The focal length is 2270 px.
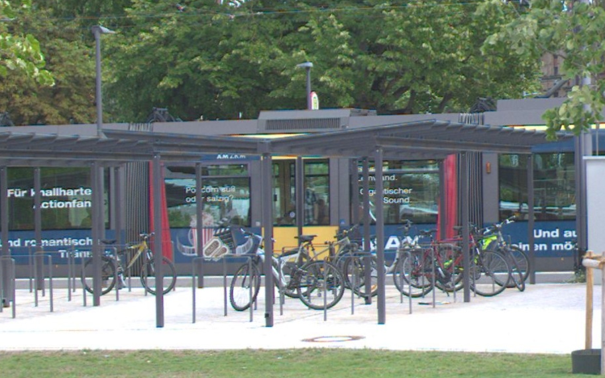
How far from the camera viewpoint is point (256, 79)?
7405cm

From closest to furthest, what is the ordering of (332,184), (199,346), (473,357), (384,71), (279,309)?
(473,357) → (199,346) → (279,309) → (332,184) → (384,71)

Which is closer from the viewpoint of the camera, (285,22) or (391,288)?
(391,288)

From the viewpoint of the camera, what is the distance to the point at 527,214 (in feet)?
116

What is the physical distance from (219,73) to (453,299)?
42073 millimetres

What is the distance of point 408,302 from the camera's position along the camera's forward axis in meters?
33.0

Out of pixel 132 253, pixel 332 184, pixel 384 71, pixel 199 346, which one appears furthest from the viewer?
pixel 384 71

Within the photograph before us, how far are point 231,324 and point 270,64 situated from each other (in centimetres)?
4436

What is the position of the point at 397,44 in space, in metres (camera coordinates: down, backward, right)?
(-4.96, -78.17, 3.27)

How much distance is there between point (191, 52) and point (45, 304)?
39.9m

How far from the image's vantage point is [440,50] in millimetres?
71603

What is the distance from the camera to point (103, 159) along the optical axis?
1492 inches

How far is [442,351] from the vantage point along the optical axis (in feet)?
81.6

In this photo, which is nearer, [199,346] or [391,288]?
[199,346]

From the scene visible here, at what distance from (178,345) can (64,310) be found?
713 cm

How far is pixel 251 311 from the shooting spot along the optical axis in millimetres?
32106

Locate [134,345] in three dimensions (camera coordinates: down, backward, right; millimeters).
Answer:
(1841, -26877, -1980)

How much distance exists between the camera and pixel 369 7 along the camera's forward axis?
7303cm

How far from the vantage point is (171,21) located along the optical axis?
75077 mm

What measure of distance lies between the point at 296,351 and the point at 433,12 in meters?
46.2

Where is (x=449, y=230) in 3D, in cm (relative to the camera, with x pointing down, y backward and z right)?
(62, -3459, 225)

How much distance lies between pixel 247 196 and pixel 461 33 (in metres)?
30.6

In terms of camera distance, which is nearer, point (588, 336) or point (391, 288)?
point (588, 336)
